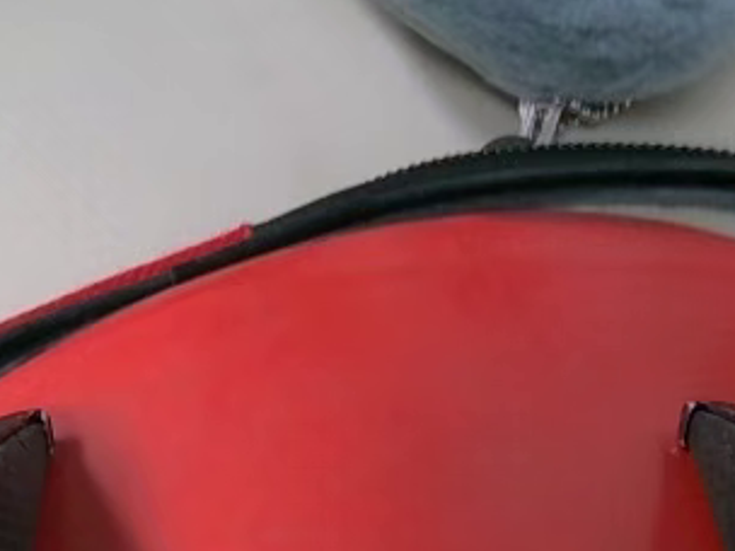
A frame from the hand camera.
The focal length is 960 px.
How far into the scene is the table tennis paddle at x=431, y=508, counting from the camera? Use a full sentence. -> The camera is separated from the table tennis paddle at x=431, y=508 by 9.9 cm.
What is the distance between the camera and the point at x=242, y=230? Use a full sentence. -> The range from the camera to the point at x=242, y=230 is 13.3 cm.
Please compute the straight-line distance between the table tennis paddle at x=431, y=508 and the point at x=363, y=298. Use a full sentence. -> The point at x=363, y=298 lies at a distance from the table tennis paddle at x=431, y=508 of about 2.7 cm.
